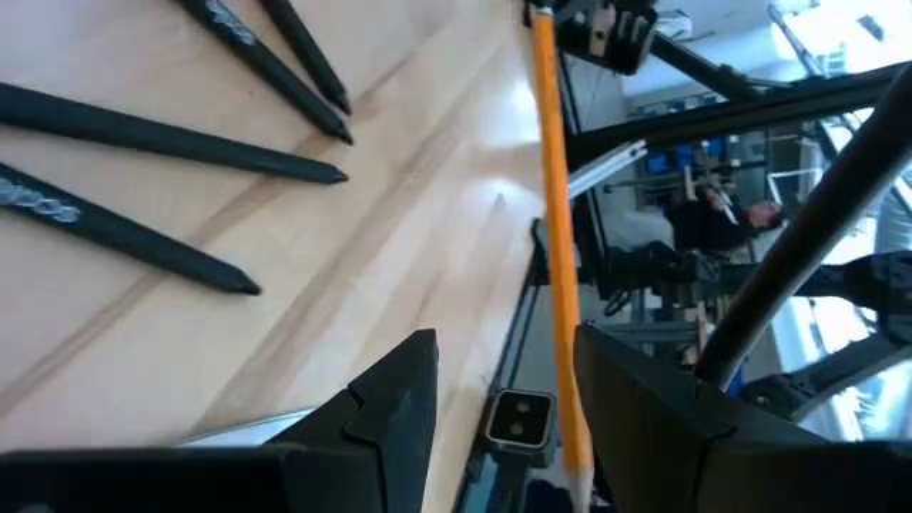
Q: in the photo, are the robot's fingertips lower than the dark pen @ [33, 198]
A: Yes.
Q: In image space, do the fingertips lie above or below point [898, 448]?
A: The fingertips appear above point [898, 448] in the picture.
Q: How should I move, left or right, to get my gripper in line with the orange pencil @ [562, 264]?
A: The orange pencil @ [562, 264]? right.
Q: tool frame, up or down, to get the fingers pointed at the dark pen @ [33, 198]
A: The gripper should go up.
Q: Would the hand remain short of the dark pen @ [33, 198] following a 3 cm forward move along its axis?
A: No.
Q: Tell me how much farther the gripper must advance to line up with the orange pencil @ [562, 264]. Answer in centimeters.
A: Approx. 2.7 cm.
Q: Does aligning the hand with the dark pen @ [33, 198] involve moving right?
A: No.
